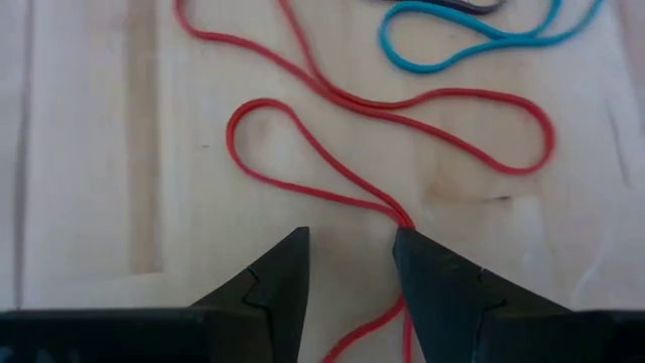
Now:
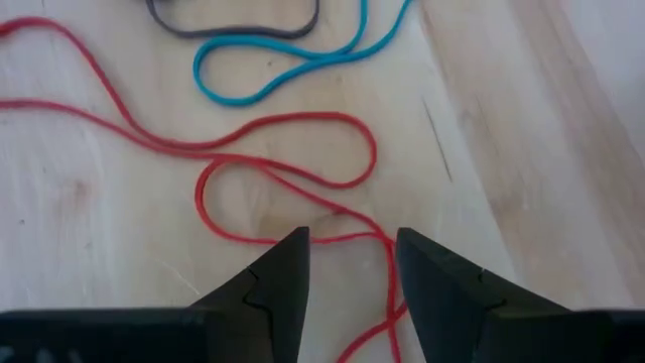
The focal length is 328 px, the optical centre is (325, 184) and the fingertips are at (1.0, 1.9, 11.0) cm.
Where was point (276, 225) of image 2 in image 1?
[442, 198]
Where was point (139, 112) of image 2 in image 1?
[322, 62]
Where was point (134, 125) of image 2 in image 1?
[317, 74]
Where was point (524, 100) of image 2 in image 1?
out of view
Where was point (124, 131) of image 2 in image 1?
[307, 78]
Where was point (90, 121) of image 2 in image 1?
[276, 63]
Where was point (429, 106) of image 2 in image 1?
[612, 106]
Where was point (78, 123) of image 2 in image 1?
[266, 63]
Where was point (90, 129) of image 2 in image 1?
[276, 70]
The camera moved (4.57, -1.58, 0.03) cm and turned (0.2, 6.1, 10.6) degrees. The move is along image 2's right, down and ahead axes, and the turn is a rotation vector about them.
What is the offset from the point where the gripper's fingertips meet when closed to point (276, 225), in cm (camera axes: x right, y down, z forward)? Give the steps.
Match in image 1: (442, 198)
Lens distortion: small
With the camera's turn undone = (442, 198) rotated by (-0.2, -6.1, -10.6) degrees = (405, 181)
Disparity in x = 405 - 276 = 129 px
Pixels from centre = 405 - 325 = 80 px
Depth = (focal length · move right - pixels from centre · move ahead) / disparity = (328 · 4.57 - 80 · 0.03) / 129 = (1498.96 - 2.4) / 129 = 1496.56 / 129 = 11.6 cm
Right of the camera = (x - centre x) · depth / focal length = (276 - 325) · 11.6 / 328 = -1.7 cm
Down from the camera = (y - centre y) · depth / focal length = (225 - 184) · 11.6 / 328 = 1.4 cm
From the fingertips = (right, down, depth) - fingertips = (-1.7, 1.4, 11.6) - (1.0, 1.9, 11.0) = (-2.7, -0.5, 0.6) cm
If I closed now, would that point be between the fingertips? maybe
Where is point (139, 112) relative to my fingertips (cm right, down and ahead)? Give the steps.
Match in image 1: (322, 62)
Lens distortion: small
With the camera's turn undone = (322, 62) rotated by (-0.2, -6.1, -10.6) degrees = (265, 68)
Disparity in x = 265 - 139 = 126 px
Pixels from centre = 265 - 325 = -60 px
Depth = (focal length · move right - pixels from centre · move ahead) / disparity = (328 · 4.57 - (-60) · 0.03) / 126 = (1498.96 - (-1.8)) / 126 = 1500.76 / 126 = 11.9 cm
Right of the camera = (x - centre x) · depth / focal length = (139 - 325) · 11.9 / 328 = -6.7 cm
Down from the camera = (y - centre y) · depth / focal length = (112 - 184) · 11.9 / 328 = -2.6 cm
From the fingertips = (right, down, depth) - fingertips = (-6.7, -2.6, 11.9) - (1.0, 1.9, 11.0) = (-7.7, -4.5, 0.9) cm
If I closed now, would that point be between the fingertips? no
